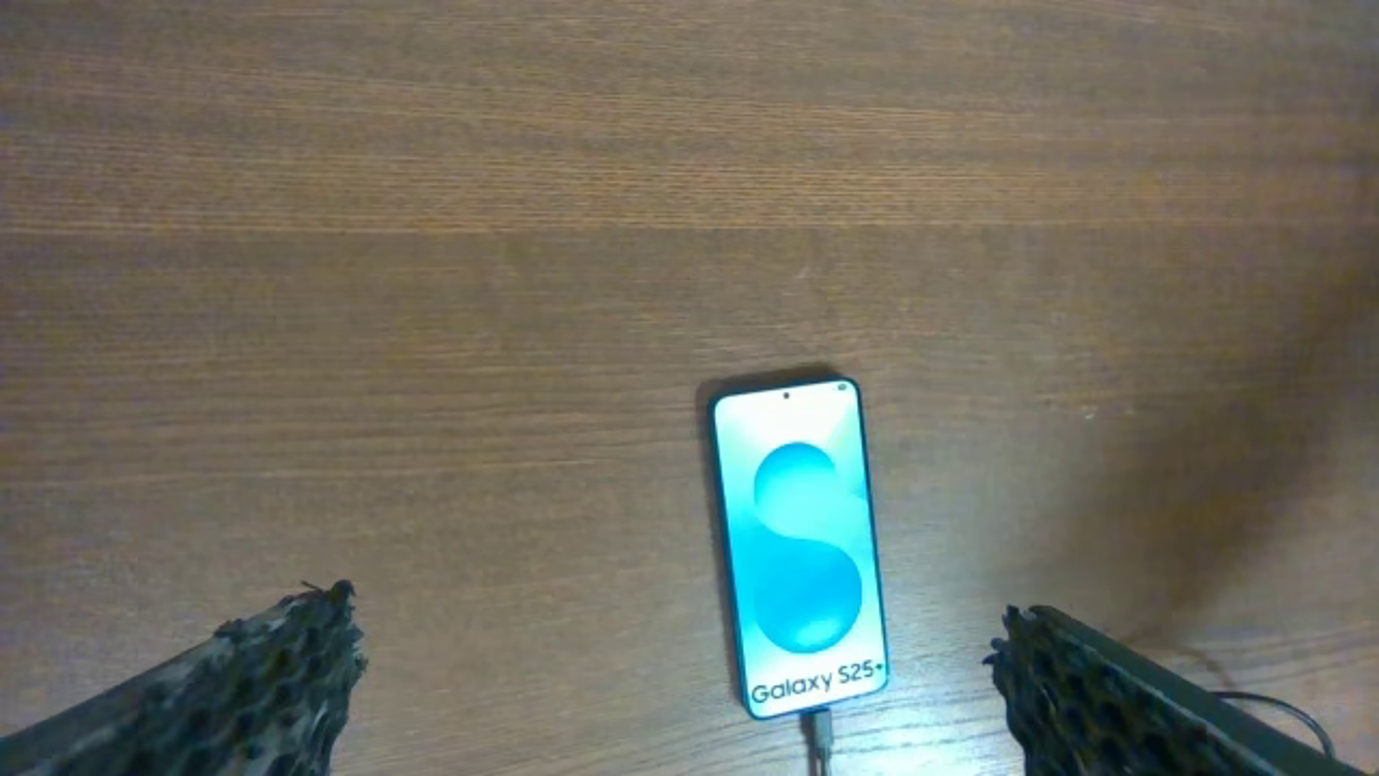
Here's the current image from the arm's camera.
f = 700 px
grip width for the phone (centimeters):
7.4
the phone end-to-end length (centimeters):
15.4
